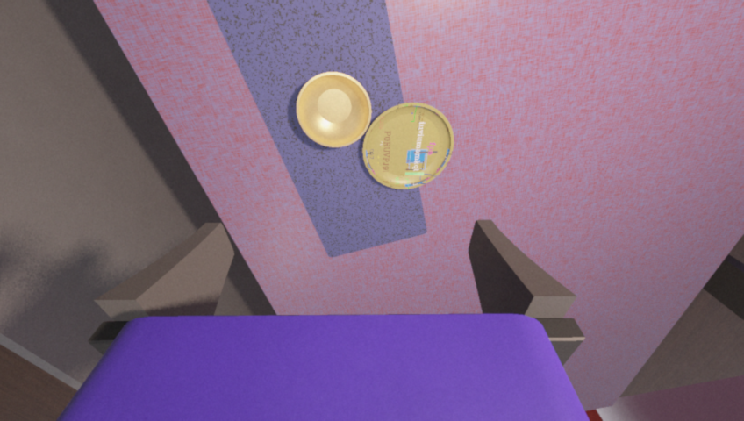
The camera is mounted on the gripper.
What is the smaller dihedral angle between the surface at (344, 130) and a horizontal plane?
37°
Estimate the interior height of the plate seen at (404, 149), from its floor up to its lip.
0.5 inches
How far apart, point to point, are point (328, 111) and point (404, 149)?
5.3 inches
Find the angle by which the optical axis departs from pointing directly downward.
36°
